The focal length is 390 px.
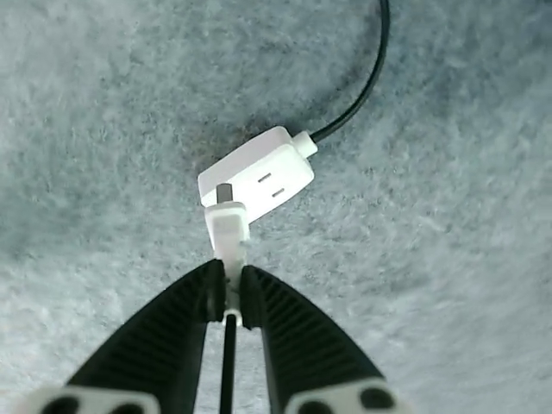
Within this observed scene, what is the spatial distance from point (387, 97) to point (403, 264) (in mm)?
118

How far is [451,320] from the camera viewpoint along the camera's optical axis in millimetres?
303

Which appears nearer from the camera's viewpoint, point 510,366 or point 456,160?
point 456,160

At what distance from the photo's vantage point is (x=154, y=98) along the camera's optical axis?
7.62 inches

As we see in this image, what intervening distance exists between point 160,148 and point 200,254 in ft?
0.224

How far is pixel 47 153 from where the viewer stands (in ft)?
0.652

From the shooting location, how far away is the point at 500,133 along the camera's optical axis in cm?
23.0

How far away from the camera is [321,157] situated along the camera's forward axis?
0.720ft

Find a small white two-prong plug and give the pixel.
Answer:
(228,232)

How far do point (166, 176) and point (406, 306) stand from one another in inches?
7.76

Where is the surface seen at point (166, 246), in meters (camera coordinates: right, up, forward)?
(-0.062, -0.025, 0.231)

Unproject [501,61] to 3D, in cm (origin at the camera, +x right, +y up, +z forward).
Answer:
(12.5, 7.7, 21.3)

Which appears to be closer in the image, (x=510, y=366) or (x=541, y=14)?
(x=541, y=14)

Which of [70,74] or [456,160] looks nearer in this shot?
[70,74]

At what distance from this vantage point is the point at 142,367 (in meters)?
0.085

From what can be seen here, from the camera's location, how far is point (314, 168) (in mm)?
222

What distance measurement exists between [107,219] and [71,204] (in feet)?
0.065

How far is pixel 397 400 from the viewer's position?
0.250 feet
